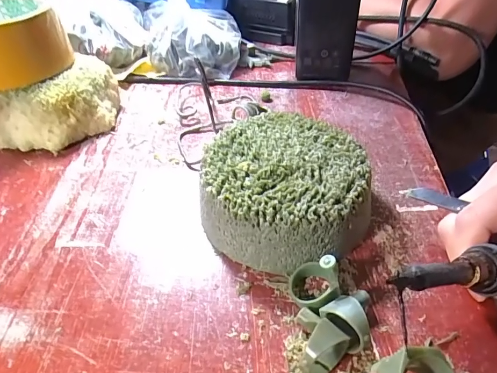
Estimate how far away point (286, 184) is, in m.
0.209
